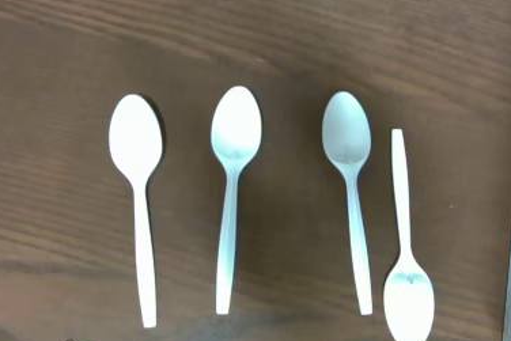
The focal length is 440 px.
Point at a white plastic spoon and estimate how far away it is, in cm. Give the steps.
Position in the image: (135, 127)
Edges: (130, 95), (153, 326)
Apparent span = √((153 − 130)² + (326 − 95)²) = 232 px
Real span ≈ 17.1 cm
Distance from the camera = focal length × real span ÷ apparent span = 440 × 17.1 ÷ 232 = 32.4 cm
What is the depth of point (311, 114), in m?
0.350
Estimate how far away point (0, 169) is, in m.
0.317
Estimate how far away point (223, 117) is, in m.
0.334
